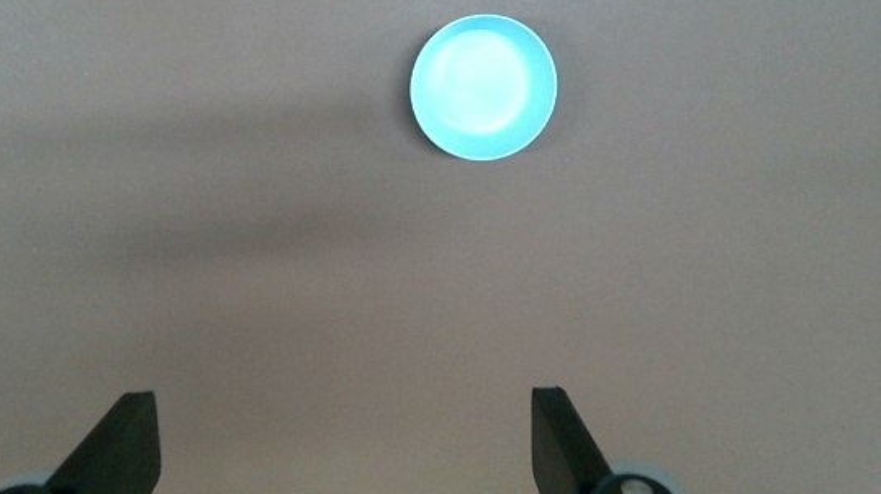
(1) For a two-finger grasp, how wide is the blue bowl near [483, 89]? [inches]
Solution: approximately 4.8 in
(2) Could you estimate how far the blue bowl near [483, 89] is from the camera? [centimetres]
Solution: approximately 55.3 cm
